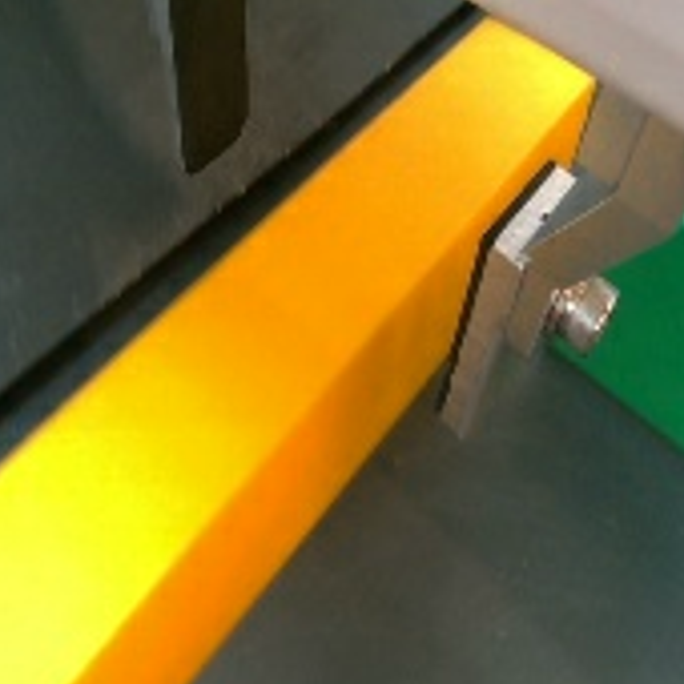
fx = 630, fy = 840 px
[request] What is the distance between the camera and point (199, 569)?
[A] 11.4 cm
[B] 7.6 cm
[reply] A
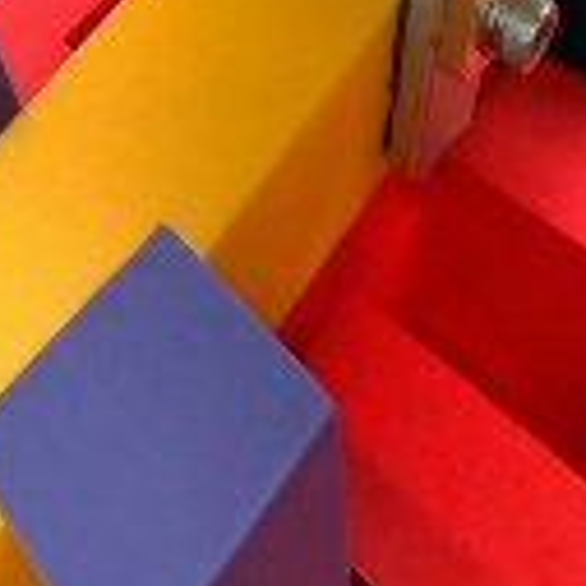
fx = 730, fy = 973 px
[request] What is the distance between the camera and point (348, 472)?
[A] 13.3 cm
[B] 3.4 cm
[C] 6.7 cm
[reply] A
